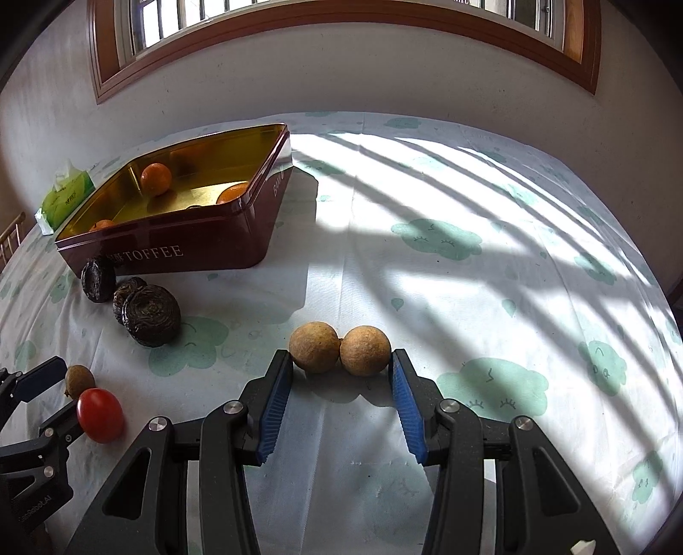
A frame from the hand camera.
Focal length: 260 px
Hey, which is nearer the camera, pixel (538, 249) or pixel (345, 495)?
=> Pixel (345, 495).
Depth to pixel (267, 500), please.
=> 8.3 cm.
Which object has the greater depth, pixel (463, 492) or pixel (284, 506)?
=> Pixel (284, 506).
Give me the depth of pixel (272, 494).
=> 8.6 cm.
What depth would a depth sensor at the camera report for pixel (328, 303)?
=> 15.1 cm.
